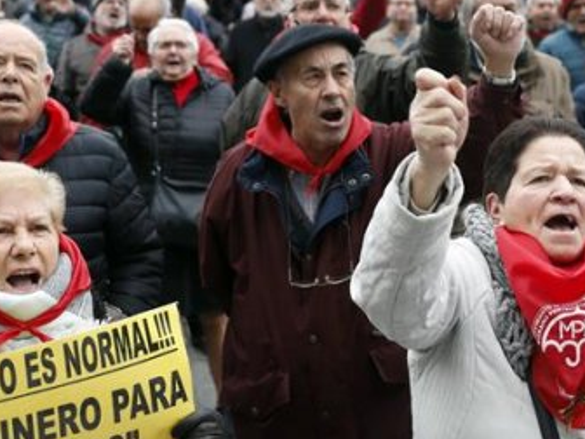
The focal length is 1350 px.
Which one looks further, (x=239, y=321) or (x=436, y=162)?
(x=239, y=321)

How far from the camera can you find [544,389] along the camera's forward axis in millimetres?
2573

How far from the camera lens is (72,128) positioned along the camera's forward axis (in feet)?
12.7

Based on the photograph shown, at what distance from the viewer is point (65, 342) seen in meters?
2.87

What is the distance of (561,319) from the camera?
2553mm

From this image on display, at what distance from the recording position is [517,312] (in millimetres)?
2627

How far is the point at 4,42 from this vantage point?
3.80 m

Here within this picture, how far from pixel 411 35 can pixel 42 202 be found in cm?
536

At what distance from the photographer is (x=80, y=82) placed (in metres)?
7.84

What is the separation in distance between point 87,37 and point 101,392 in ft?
17.9

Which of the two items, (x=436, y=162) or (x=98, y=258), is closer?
(x=436, y=162)

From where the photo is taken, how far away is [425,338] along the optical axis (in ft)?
8.46

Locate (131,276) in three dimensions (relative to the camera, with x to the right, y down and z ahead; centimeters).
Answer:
(-45, 16, 380)

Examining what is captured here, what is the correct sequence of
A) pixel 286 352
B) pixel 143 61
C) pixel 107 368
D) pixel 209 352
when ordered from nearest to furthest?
1. pixel 107 368
2. pixel 286 352
3. pixel 209 352
4. pixel 143 61

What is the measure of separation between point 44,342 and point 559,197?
44.1 inches

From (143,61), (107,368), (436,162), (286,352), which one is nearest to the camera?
(436,162)

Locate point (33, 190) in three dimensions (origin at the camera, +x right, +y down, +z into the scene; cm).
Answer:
(-58, -6, 301)

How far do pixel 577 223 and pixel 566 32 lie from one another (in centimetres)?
568

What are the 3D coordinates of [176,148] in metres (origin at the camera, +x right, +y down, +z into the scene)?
(-0.51, -0.31, 5.88)

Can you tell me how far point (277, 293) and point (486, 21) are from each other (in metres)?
0.90

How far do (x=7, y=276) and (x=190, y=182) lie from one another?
9.76ft

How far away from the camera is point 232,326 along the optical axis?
12.3 feet

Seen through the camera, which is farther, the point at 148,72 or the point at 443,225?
the point at 148,72
